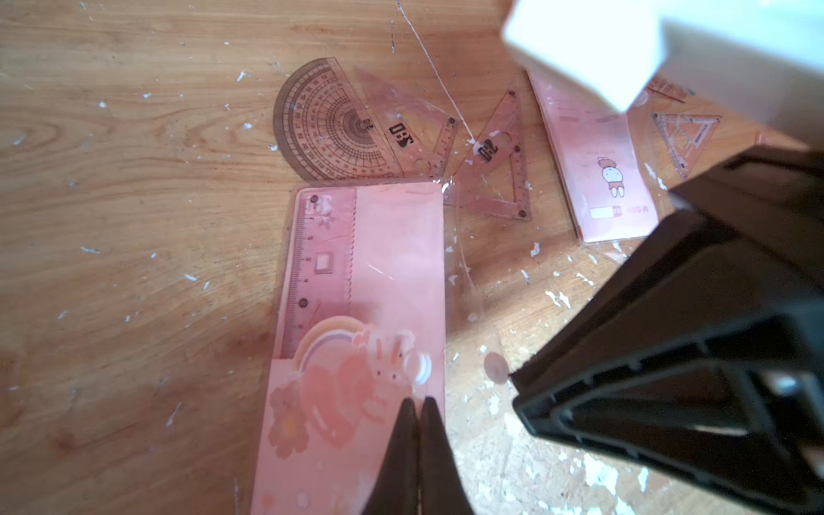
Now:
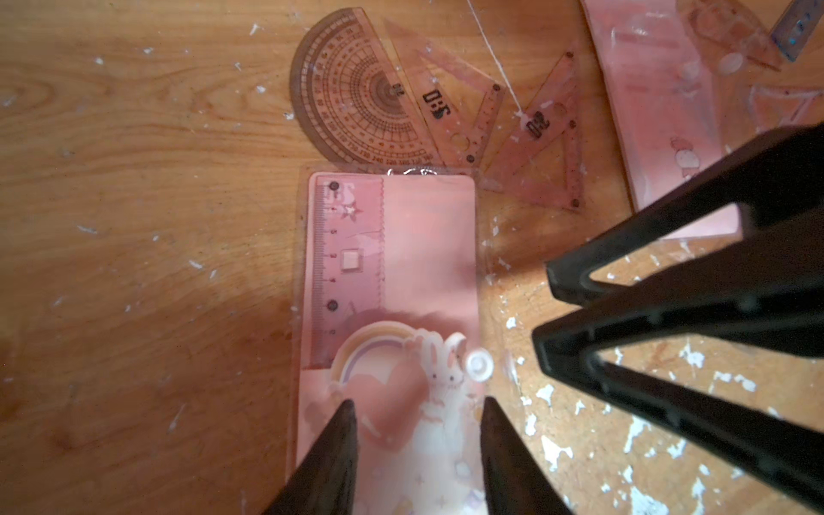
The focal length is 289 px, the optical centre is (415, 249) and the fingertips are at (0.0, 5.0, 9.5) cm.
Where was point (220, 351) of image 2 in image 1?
[213, 353]
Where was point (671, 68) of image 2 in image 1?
[594, 102]
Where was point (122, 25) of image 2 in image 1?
[124, 74]
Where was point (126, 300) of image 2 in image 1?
[126, 311]
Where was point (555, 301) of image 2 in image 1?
[510, 296]
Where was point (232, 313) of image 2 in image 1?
[224, 318]
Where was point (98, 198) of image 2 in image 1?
[101, 222]
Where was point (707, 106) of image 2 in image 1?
[625, 132]
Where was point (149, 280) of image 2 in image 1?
[148, 292]
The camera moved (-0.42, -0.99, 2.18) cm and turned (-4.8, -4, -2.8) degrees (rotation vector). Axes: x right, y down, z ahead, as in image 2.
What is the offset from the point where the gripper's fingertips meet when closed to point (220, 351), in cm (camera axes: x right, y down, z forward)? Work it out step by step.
In image 1: (213, 353)
Lens distortion: small
Without the rotation = (213, 353) rotated by (4.8, 4, 2.8) degrees = (242, 314)
Shift in y = 314 - 351 = -37 px
Pixels from centre = 314 - 249 = 65 px
Depth = (focal length · move down - pixels from centre · move ahead) / shift = (289 · (-0.99) - 65 · 2.18) / (-37) = (-286.11 - 141.7) / (-37) = -427.81 / (-37) = 11.6 cm
Right of the camera ≈ -7.9 cm
Down from the camera ≈ 3.8 cm
Offset = (right, down, depth) - fingertips = (-7.9, 3.8, 11.6) - (0.0, 5.0, 9.5) = (-7.9, -1.2, 2.1) cm
Between the fingers? no
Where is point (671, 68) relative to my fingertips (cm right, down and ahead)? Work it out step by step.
In image 1: (594, 102)
Lens distortion: small, but non-square pixels can throw off triangulation
Estimated depth ≈ 20.0 cm
Right of the camera ≈ 17.7 cm
Down from the camera ≈ -11.8 cm
Offset = (right, down, depth) - fingertips = (17.7, -11.8, 20.0) - (0.0, 5.0, 9.5) = (17.7, -16.8, 10.5) cm
Between the fingers? no
